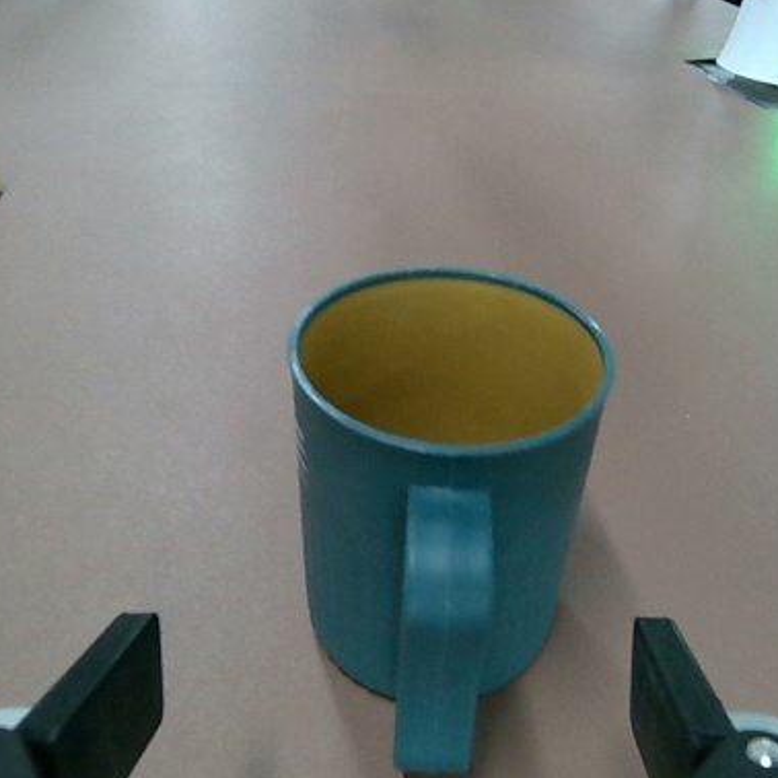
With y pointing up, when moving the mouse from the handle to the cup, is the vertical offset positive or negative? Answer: Positive.
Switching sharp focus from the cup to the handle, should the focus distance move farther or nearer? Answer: Nearer.
